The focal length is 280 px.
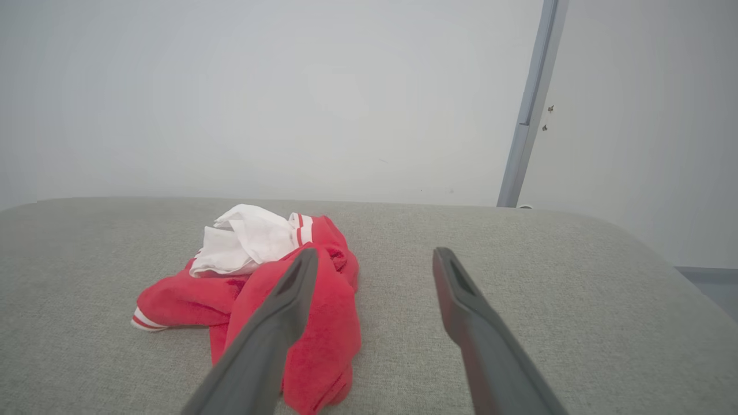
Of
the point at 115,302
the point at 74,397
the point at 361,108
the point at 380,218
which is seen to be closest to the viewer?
the point at 74,397

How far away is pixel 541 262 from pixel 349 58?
1.357 ft

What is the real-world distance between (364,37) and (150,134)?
445mm

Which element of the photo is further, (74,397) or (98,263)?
(98,263)

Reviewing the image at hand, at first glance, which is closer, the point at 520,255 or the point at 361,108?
the point at 520,255

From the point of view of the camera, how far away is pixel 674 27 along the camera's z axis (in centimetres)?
45.3

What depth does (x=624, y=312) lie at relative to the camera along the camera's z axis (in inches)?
9.73

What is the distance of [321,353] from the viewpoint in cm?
15.7

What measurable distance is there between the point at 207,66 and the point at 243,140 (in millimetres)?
135

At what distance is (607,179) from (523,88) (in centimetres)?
29.0

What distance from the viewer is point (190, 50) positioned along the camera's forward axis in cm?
47.8

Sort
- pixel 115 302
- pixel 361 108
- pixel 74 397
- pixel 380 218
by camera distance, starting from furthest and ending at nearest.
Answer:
1. pixel 361 108
2. pixel 380 218
3. pixel 115 302
4. pixel 74 397

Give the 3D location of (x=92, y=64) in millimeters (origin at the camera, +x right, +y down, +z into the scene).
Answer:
(-493, -255, 490)

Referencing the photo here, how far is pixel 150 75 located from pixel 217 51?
0.136 m

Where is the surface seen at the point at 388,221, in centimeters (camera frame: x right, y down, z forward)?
(2.8, 2.0, 37.9)

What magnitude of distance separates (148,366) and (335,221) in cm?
23.6

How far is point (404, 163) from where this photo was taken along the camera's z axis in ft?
1.814

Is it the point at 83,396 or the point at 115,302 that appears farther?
the point at 115,302

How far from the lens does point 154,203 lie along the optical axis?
47.2 centimetres

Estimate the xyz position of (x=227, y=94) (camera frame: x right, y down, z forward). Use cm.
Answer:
(-25.0, -19.9, 50.8)

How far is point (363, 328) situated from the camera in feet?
0.765

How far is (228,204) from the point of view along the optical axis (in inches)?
17.86

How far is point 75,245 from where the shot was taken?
360 mm
